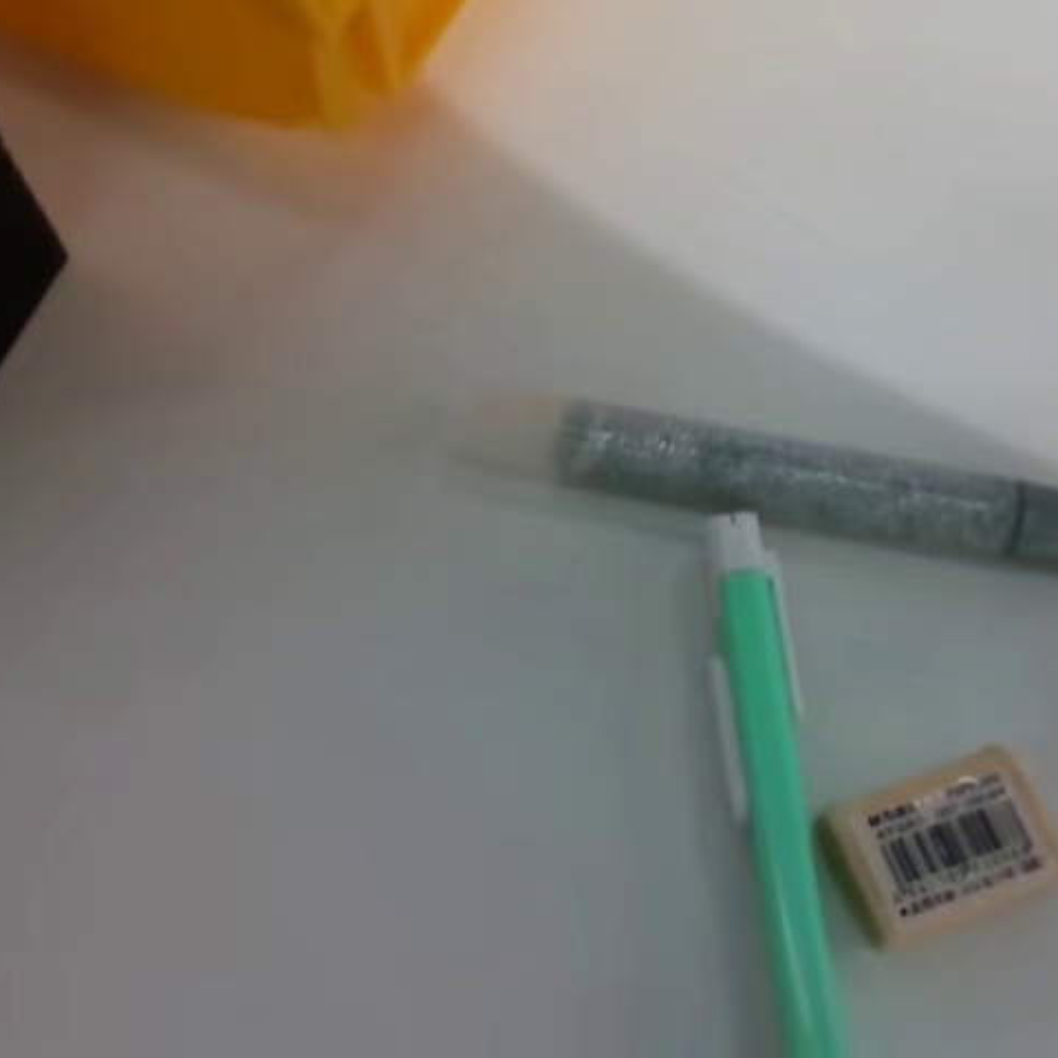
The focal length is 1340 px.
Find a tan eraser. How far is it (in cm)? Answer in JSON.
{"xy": [942, 849], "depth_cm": 21.4}
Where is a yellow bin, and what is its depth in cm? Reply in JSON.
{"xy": [272, 60], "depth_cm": 23.4}
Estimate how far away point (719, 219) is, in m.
0.270
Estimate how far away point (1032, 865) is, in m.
0.214
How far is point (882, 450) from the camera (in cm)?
24.9
